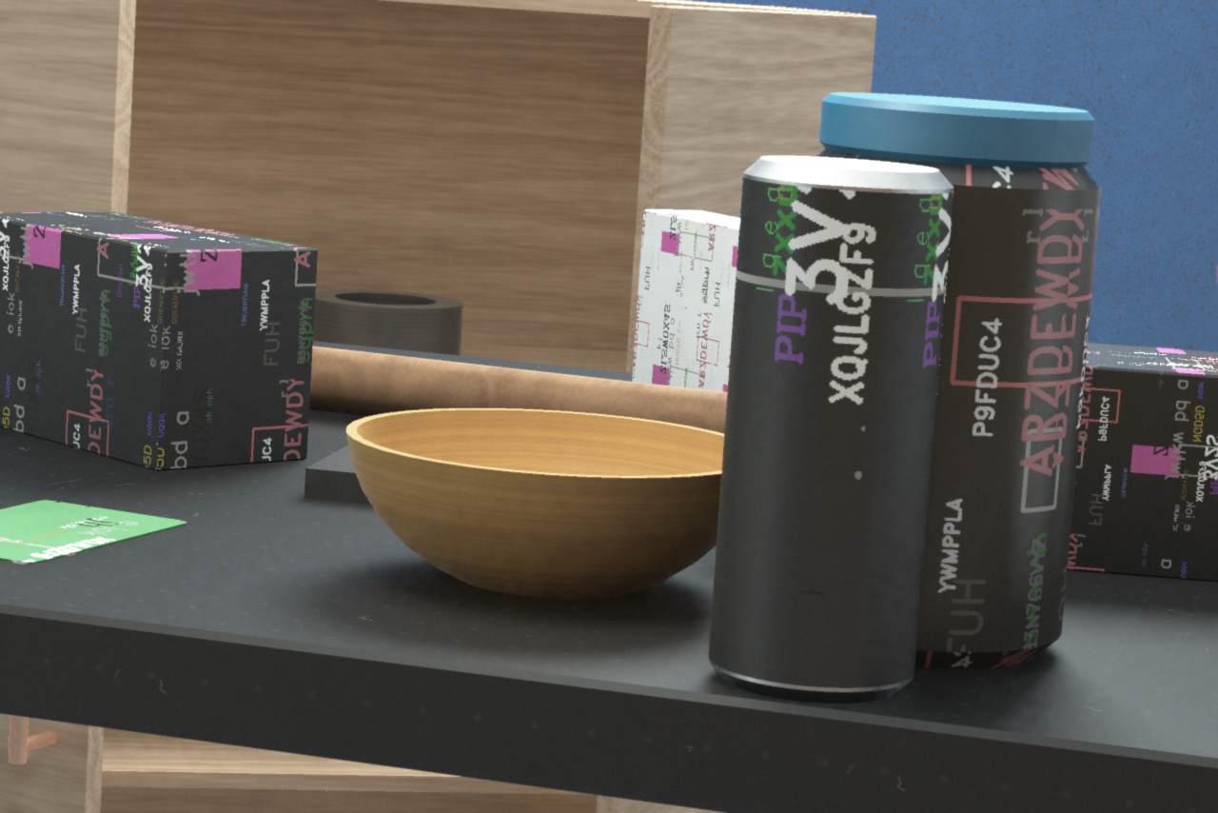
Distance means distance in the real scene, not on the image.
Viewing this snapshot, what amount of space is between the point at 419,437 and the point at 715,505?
116 mm

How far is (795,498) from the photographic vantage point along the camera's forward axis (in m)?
0.751

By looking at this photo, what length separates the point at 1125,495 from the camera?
958 millimetres

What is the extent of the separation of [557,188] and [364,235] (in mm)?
157

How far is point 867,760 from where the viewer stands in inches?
29.64

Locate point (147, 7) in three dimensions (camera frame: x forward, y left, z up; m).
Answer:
(2.326, 0.354, 0.306)

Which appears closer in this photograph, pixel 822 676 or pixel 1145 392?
pixel 822 676

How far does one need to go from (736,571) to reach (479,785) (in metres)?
1.450

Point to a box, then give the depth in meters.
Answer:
(155,339), 1.030 meters

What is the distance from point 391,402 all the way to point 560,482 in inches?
13.81

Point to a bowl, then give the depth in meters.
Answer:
(542, 510), 0.831 meters

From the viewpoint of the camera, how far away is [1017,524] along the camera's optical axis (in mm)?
804

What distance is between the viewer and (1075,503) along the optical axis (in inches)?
37.78

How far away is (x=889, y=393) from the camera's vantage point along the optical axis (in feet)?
2.457

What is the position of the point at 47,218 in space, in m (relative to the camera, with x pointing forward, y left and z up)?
(1.112, 0.206, 0.069)

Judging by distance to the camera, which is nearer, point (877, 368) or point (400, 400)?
point (877, 368)

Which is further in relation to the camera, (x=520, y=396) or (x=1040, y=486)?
(x=520, y=396)

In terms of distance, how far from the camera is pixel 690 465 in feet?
3.044

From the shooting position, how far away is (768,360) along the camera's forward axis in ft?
2.467
